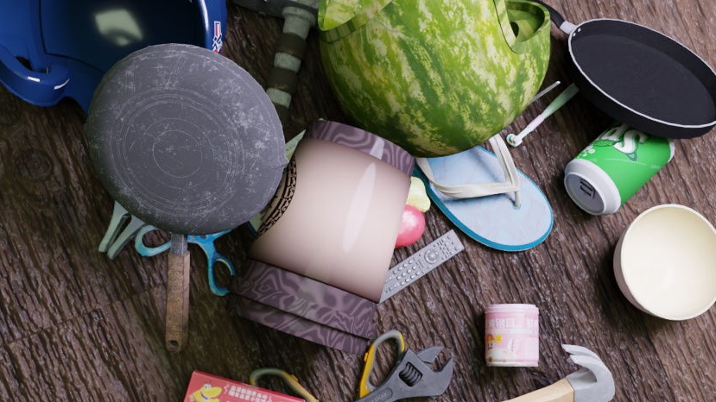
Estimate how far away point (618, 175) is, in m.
1.001
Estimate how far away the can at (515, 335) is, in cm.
98.9
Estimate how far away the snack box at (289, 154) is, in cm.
94.9
